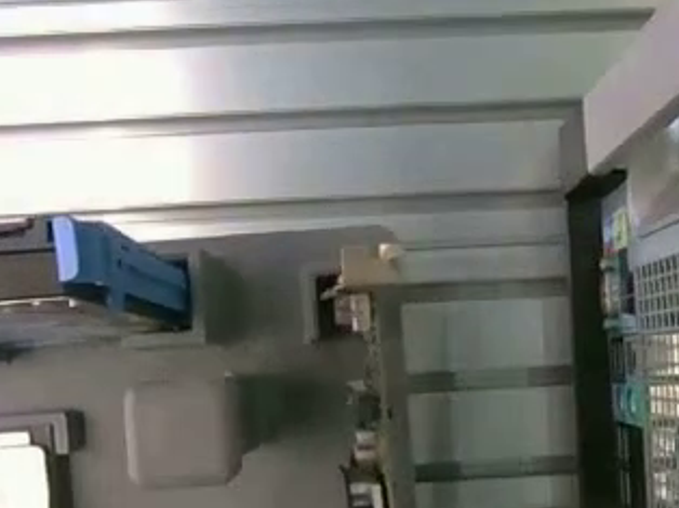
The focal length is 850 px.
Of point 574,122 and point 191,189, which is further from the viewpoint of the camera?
point 191,189

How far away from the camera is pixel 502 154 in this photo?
0.385m

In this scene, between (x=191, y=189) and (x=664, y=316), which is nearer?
(x=664, y=316)

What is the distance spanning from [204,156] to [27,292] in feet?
0.570

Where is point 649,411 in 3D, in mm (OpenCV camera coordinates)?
(115, 58, 305)

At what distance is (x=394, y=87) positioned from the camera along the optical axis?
391 mm

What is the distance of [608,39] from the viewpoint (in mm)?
389

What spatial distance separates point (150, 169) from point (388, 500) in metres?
0.188

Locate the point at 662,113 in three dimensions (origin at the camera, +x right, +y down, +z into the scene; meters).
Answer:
(0.094, -0.041, 0.247)

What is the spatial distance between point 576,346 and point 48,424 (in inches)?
8.84

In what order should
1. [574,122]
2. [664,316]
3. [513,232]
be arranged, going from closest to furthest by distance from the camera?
[664,316] → [574,122] → [513,232]

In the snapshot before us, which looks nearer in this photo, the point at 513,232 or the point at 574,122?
the point at 574,122

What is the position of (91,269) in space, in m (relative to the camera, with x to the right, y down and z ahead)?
(-0.063, 0.004, 0.223)

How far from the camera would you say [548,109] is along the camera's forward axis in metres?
0.388

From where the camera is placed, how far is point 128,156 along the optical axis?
0.391 metres

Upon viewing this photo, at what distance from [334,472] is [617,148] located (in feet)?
0.581

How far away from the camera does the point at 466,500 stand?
1.202 ft

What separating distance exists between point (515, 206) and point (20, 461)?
23.8cm

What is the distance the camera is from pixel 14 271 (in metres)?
0.227

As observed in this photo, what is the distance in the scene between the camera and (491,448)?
36.8cm

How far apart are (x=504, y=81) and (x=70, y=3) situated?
198 mm

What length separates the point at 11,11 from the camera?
1.319 ft

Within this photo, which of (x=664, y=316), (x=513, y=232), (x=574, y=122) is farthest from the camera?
(x=513, y=232)
